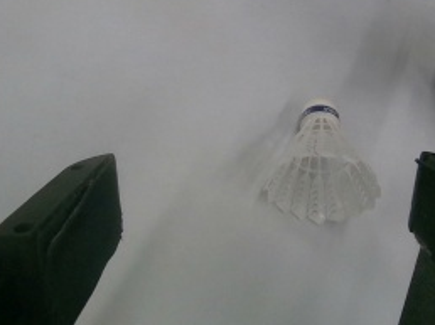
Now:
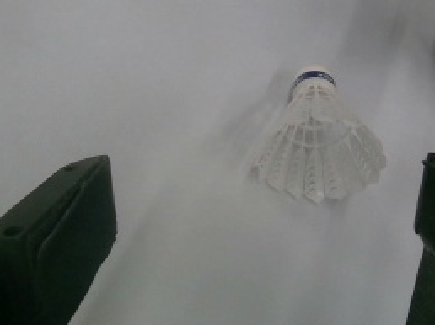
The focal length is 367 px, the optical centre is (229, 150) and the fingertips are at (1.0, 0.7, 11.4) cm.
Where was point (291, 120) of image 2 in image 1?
[298, 153]
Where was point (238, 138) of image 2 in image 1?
[249, 162]
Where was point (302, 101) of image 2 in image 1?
[309, 134]
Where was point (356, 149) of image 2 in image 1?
[355, 177]
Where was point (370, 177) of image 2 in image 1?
[366, 204]
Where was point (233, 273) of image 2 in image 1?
[240, 283]
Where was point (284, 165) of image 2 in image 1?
[290, 189]
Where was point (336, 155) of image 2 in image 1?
[337, 182]
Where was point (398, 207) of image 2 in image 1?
[391, 231]
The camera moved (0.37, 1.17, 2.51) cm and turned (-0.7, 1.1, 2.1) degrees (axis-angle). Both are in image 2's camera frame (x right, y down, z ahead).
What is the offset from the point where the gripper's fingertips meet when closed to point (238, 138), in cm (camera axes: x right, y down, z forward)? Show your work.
In image 1: (249, 162)
Lens distortion: small
Without the rotation = (249, 162) rotated by (0.7, -1.1, -2.1) degrees = (242, 157)
Parallax in y = 157 − 138 = 19 px
Pixels from centre = 157 − 150 = 7 px
Depth = (focal length × move down − pixels from centre × move ahead) ÷ parallax = (367 × 1.17 − 7 × 2.51) ÷ 19 = (429.39 − 17.57) ÷ 19 = 411.82 ÷ 19 = 21.7 cm
Right of the camera = (x − centre x) × depth ÷ focal length = (238 − 229) × 21.7 ÷ 367 = 0.5 cm
Down from the camera = (y − centre y) × depth ÷ focal length = (138 − 150) × 21.7 ÷ 367 = -0.7 cm
From the fingertips = (right, down, depth) − fingertips = (0.5, -0.7, 21.7) − (1.0, 0.7, 11.4) = (-0.5, -1.4, 10.3) cm
Between the fingers? no
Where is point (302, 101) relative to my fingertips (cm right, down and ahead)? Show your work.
In image 1: (309, 134)
Lens distortion: small
Without the rotation = (309, 134) rotated by (0.7, -1.1, -2.1) degrees = (301, 127)
Parallax in y = 127 − 101 = 26 px
Pixels from centre = 127 − 150 = -23 px
Depth = (focal length × move down − pixels from centre × move ahead) ÷ parallax = (367 × 1.17 − (-23) × 2.51) ÷ 26 = (429.39 − (-57.73)) ÷ 26 = 487.12 ÷ 26 = 18.7 cm
Right of the camera = (x − centre x) × depth ÷ focal length = (302 − 229) × 18.7 ÷ 367 = 3.7 cm
Down from the camera = (y − centre y) × depth ÷ focal length = (101 − 150) × 18.7 ÷ 367 = -2.5 cm
From the fingertips = (right, down, depth) − fingertips = (3.7, -2.5, 18.7) − (1.0, 0.7, 11.4) = (2.7, -3.2, 7.3) cm
Between the fingers? no
